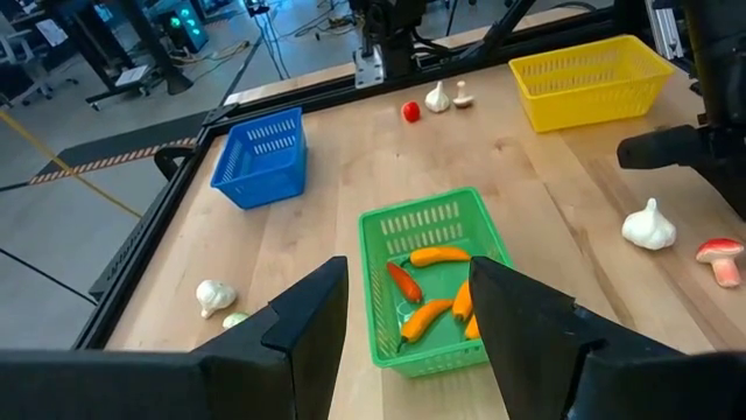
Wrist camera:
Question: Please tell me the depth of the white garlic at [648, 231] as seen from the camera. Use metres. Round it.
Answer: 0.31 m

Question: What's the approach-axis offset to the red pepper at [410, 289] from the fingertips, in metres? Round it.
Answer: 0.20 m

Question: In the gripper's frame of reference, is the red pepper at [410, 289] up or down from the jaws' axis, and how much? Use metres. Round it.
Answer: Down by 0.12 m

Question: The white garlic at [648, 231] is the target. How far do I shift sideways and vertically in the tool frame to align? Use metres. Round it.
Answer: Right by 0.21 m and down by 0.06 m

